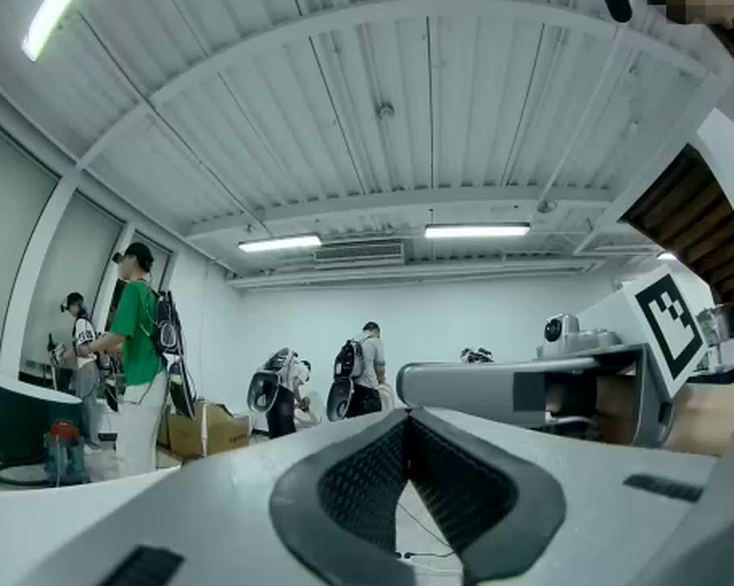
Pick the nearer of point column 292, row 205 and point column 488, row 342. point column 292, row 205
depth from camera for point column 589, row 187 6 feet
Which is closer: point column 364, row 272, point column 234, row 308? point column 364, row 272
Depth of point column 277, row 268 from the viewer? 14 feet
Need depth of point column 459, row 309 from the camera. 12 feet
